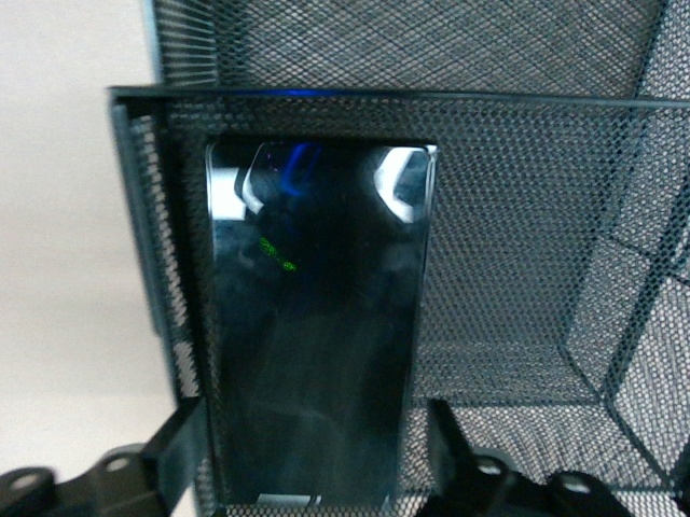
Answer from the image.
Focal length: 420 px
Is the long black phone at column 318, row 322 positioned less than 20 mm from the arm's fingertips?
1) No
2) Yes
1
